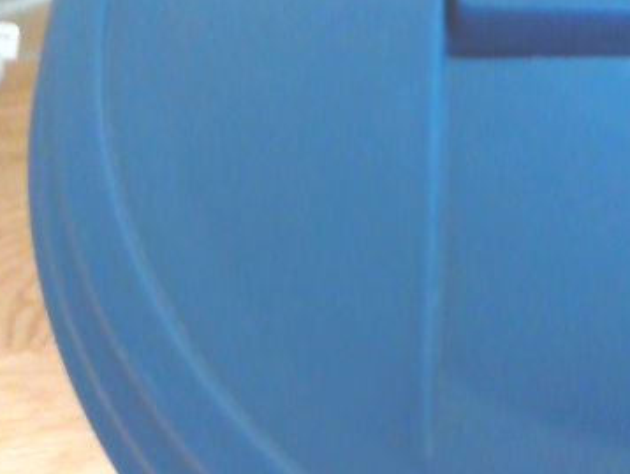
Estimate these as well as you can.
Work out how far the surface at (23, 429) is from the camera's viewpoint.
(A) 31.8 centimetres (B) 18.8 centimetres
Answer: A
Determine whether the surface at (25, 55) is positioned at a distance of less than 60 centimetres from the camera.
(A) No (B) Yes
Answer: B
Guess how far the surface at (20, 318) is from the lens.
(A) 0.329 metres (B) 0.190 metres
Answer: A
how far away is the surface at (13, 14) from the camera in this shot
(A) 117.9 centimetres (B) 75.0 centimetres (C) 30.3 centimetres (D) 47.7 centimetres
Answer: C
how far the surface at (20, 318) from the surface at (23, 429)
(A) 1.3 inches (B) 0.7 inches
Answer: A
